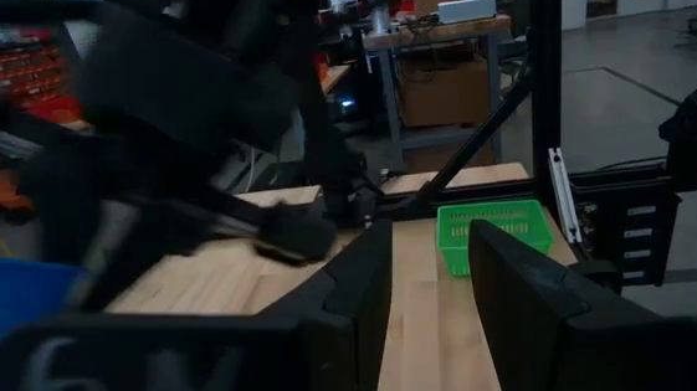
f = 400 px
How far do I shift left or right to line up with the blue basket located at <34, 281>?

Approximately 14.9 cm to the left.

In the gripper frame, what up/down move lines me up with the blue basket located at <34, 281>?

Shift 3.6 cm down.

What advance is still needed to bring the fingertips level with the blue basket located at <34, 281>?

Around 3.1 cm to go.

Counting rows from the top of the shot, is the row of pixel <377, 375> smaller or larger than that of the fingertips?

The row number is larger for pixel <377, 375>.

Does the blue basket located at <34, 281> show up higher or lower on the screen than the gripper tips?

The blue basket located at <34, 281> is lower in the photo.

